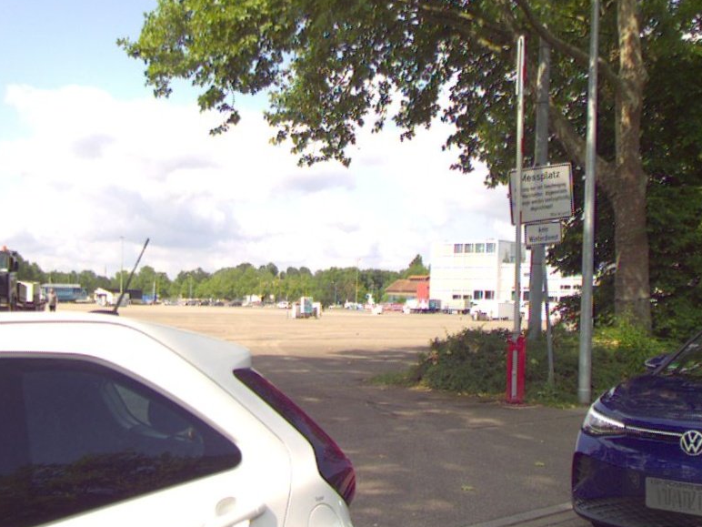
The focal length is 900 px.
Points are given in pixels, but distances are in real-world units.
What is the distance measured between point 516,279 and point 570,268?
8.83 meters

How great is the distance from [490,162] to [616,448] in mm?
19578

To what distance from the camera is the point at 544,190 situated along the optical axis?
46.1 feet

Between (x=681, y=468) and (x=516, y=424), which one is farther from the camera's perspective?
(x=516, y=424)

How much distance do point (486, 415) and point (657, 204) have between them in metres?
8.27

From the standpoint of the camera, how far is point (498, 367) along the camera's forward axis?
14.7 m

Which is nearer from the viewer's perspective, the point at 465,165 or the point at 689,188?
the point at 689,188

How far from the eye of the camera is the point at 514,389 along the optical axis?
44.3 ft

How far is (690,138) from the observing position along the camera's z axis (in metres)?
18.9

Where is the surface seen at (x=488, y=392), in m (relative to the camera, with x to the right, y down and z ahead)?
(2.09, 1.94, 14.26)

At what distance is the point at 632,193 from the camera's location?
1795 cm

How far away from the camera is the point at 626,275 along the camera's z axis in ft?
59.2

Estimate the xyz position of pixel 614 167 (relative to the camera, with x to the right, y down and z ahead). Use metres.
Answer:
(4.90, -1.71, 18.14)

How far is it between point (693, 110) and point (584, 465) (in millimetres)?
14797

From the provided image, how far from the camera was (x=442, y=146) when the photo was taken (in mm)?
22227

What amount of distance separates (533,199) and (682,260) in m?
6.60

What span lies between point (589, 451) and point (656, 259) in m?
13.1

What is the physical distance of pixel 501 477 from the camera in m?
8.18

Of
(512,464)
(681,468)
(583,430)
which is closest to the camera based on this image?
(681,468)

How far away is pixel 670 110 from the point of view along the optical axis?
22.2m

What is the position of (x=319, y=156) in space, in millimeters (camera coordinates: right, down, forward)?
(-795, -2439, 21856)

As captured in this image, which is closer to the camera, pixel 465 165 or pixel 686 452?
pixel 686 452

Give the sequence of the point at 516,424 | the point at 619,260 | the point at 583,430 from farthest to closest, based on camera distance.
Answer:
the point at 619,260 → the point at 516,424 → the point at 583,430
